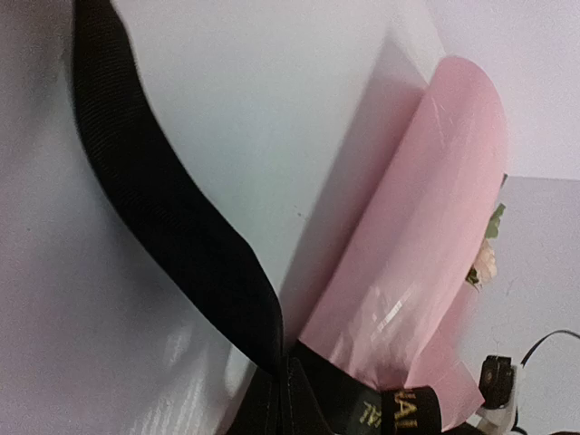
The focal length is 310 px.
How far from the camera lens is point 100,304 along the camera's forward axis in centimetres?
7.6

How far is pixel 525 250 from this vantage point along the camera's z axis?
61.5 centimetres

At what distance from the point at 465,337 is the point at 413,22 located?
70.7 centimetres

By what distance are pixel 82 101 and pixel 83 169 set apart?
0.060ft

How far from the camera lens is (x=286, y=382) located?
76 millimetres

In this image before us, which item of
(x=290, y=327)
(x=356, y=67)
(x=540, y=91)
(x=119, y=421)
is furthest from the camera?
(x=540, y=91)

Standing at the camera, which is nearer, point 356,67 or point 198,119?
point 198,119

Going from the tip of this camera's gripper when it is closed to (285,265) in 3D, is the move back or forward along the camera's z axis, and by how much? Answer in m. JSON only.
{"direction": "forward", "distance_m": 0.041}

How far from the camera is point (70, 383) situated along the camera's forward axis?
0.218ft

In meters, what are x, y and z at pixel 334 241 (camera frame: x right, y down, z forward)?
(0.028, 0.016, 0.164)

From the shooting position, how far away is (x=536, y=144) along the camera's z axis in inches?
20.86

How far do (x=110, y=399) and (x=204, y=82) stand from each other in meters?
0.110

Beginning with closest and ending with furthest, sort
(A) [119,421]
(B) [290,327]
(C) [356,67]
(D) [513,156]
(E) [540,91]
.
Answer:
1. (A) [119,421]
2. (B) [290,327]
3. (C) [356,67]
4. (E) [540,91]
5. (D) [513,156]

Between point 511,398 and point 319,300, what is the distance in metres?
0.252

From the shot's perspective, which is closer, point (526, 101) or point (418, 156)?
point (418, 156)

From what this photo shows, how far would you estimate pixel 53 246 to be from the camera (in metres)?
0.065

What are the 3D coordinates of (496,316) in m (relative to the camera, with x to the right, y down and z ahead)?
(0.528, 0.259, 0.606)

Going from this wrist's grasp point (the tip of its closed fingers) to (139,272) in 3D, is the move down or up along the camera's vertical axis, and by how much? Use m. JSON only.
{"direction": "up", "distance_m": 0.034}

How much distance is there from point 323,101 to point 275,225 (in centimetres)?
6.8

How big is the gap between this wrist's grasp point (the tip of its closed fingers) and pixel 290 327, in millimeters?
48

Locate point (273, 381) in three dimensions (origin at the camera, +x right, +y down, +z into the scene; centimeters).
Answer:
(-0.3, 4.7, 7.7)

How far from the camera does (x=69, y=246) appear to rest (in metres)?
0.069

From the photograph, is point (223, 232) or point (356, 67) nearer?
point (223, 232)

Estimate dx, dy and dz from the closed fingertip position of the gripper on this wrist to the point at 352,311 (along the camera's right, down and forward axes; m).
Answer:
(0.036, 0.001, 0.061)

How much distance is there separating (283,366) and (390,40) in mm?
243

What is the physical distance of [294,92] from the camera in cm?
13.2

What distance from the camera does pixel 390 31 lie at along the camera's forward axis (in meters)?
0.214
